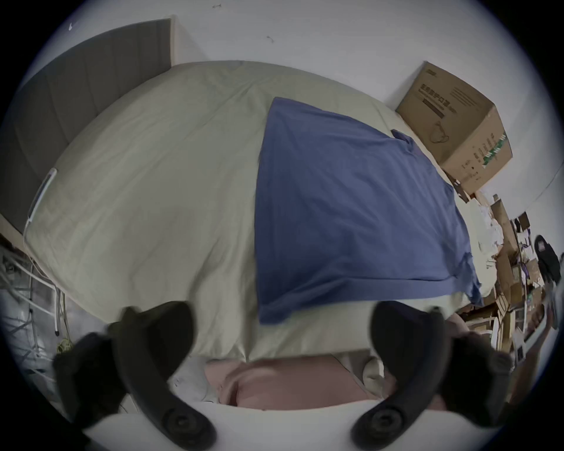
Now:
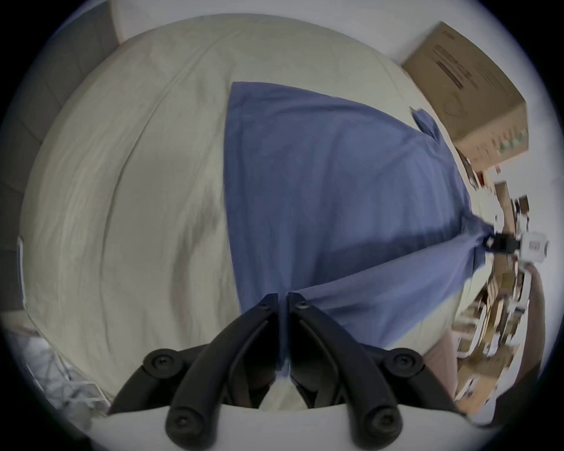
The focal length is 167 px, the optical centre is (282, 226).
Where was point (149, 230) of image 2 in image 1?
[229, 158]
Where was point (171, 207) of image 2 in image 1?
[246, 151]
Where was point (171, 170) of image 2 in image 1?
[246, 137]
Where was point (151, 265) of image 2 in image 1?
[225, 174]
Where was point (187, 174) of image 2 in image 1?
[256, 141]
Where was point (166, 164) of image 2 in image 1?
[242, 134]
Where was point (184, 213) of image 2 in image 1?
[254, 155]
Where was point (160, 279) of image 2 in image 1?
[230, 183]
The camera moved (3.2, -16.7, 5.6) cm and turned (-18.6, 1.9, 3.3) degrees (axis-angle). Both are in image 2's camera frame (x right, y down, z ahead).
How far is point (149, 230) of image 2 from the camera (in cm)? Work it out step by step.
Match in image 1: (229, 158)
Lens distortion: too large to triangulate
Estimated depth ~ 12.6 cm
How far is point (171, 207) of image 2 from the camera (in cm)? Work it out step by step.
Match in image 1: (246, 151)
Lens distortion: too large to triangulate
Estimated depth ~ 13.5 cm
